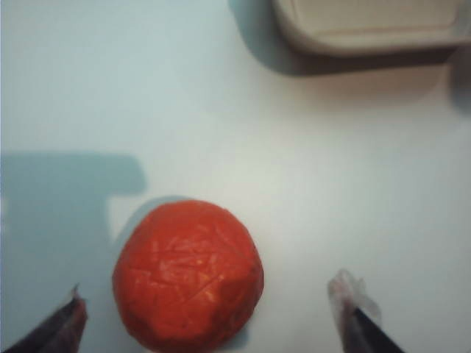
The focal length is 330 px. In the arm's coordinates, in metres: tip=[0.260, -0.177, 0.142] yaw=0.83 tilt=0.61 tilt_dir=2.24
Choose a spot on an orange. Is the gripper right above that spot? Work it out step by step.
Orange: pixel (189, 276)
Where the gripper would land: (207, 279)
Gap right in the image ≈ -0.008 m
Gap up in the image ≈ 0.001 m
Image right, in the arm's axes = (cos(yaw), sin(yaw)) = (cos(0.83), sin(0.83)) = (0.675, 0.738)
Image up, in the arm's axes = (-sin(yaw), cos(yaw)) = (-0.738, 0.675)
Move = gap right · image right + gap up · image up = -0.008 · (0.675, 0.738) + 0.001 · (-0.738, 0.675) = (-0.006, -0.005) m
New position = tip + move = (0.260, -0.177) + (-0.006, -0.005) = (0.254, -0.182) m
Length of the move = √((-0.006)² + (-0.005)²) = 0.008 m
Lined up (within 0.02 m)? 0.008 < 0.02, so yes
